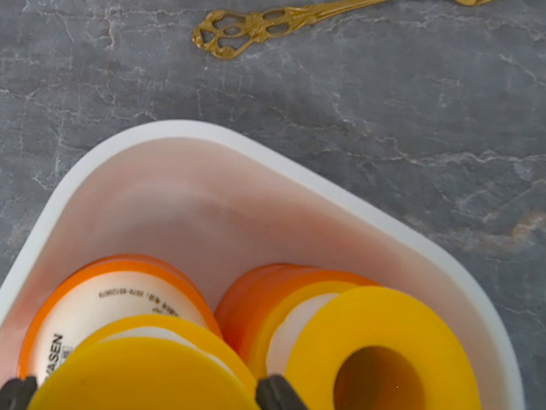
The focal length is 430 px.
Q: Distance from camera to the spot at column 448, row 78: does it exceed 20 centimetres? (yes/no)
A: yes
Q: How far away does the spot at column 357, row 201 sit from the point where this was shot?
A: It's about 16.0 centimetres away.
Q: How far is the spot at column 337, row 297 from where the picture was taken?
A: Its depth is about 14.1 centimetres.
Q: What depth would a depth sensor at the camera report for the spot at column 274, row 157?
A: About 15.1 centimetres.
